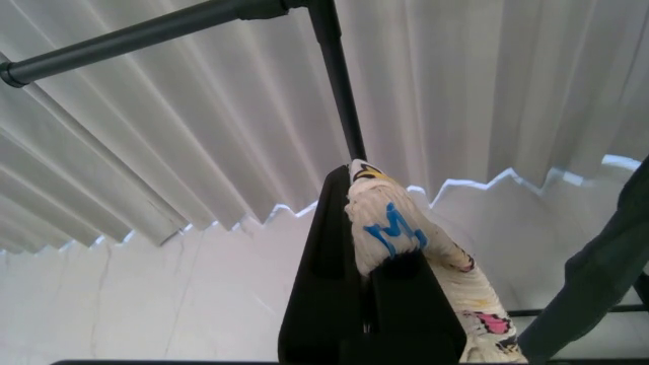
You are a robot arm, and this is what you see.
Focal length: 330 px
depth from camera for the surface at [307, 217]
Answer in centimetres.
About 148.8cm.
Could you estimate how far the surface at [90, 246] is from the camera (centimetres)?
Approximately 174.4cm.
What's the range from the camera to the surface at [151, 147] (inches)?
Close to 47.1in.
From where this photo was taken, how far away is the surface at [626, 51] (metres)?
It's roughly 0.914m from the lens.
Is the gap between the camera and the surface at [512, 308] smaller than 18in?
No
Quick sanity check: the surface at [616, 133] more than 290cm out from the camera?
No
